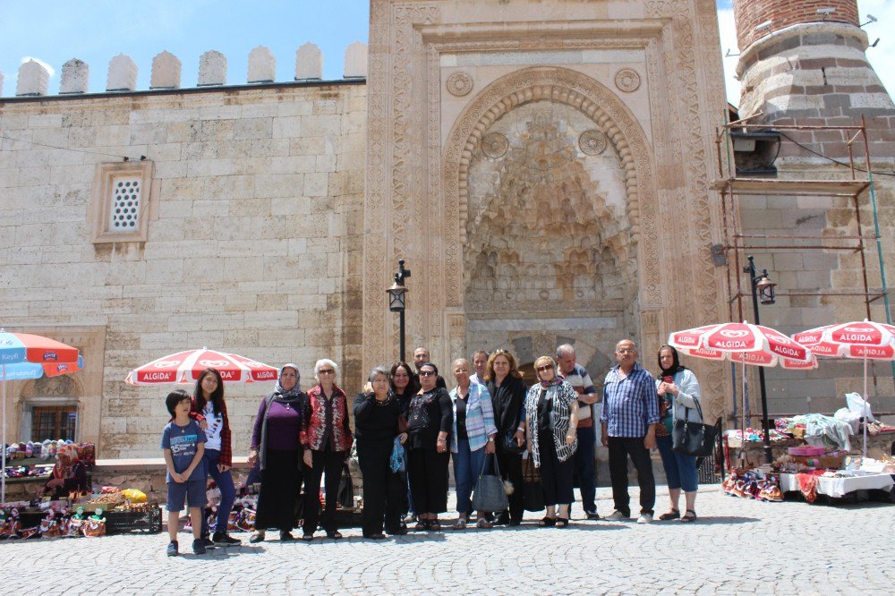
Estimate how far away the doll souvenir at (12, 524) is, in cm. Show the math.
Opposite edges: (11, 506), (11, 539)
Physical span: about 30.7 cm
Span in pixels = 539 - 506 = 33 px
Focal length: about 720 px
Distance = focal length * physical span / span in pixels = 720 * 30.7 / 33 = 669.8 cm
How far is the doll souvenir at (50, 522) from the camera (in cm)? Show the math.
Opposite edges: (50, 509), (50, 538)
Physical span: about 27.1 cm
Span in pixels = 538 - 509 = 29 px
Distance = focal length * physical span / span in pixels = 720 * 27.1 / 29 = 672.8 cm
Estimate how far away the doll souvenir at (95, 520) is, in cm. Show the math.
Opposite edges: (96, 508), (95, 536)
Physical span: about 26.4 cm
Span in pixels = sqrt((96 - 95)^2 + (536 - 508)^2) = 28 px
Distance = focal length * physical span / span in pixels = 720 * 26.4 / 28 = 678.9 cm
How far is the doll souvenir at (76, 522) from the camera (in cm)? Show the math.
Opposite edges: (78, 507), (75, 537)
Physical span: about 28.3 cm
Span in pixels = sqrt((78 - 75)^2 + (537 - 507)^2) = 30 px
Distance = focal length * physical span / span in pixels = 720 * 28.3 / 30 = 679.2 cm
